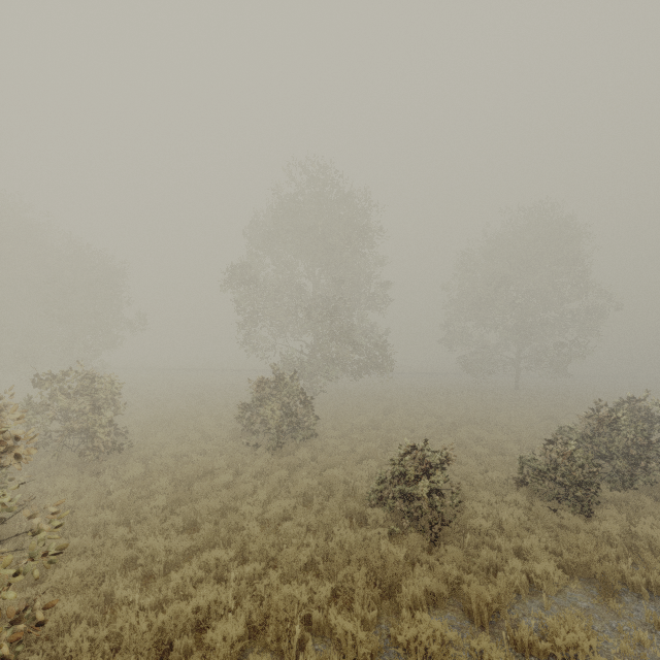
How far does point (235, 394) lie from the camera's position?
27609 millimetres

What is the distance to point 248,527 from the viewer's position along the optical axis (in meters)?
7.64

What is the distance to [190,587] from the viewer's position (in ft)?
19.2

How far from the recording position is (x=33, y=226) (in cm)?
3017

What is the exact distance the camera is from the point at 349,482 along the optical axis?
10984 millimetres

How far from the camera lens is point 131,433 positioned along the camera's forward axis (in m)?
15.2

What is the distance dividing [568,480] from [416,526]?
525 centimetres

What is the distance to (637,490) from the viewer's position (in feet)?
35.7

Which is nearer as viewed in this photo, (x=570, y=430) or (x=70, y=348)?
(x=570, y=430)

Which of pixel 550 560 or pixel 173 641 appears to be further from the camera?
pixel 550 560

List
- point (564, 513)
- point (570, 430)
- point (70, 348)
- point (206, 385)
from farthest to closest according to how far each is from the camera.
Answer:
point (206, 385) > point (70, 348) > point (570, 430) > point (564, 513)

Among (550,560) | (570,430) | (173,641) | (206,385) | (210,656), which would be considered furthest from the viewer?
(206,385)

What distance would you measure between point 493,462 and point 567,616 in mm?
7544

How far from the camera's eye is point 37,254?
89.4 feet

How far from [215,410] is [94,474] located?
946cm

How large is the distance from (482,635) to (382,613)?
165 centimetres

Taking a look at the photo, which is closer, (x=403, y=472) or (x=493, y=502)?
(x=403, y=472)

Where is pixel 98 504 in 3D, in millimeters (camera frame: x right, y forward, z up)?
(-6166, 8789, -4655)

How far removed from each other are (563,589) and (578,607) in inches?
20.5

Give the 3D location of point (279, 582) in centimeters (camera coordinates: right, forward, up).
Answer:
(-91, 600, -458)

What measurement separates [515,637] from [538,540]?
3.85 meters

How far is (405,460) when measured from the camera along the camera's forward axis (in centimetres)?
874
